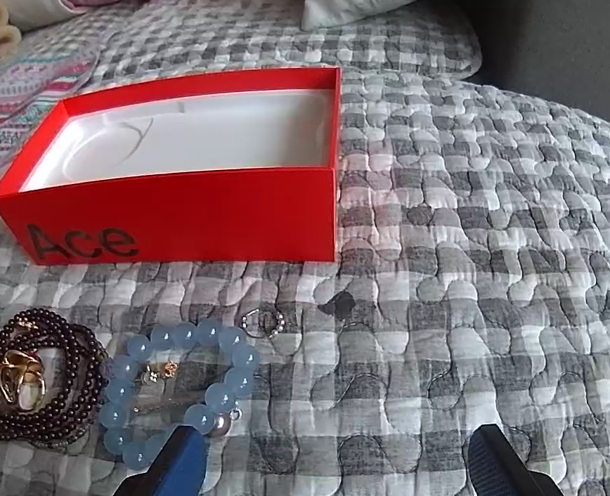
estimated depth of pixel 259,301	0.20 meters
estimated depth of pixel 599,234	0.22 meters
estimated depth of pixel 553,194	0.24 meters
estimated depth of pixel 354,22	0.45 meters
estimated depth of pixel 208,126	0.23 meters
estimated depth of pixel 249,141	0.22 meters
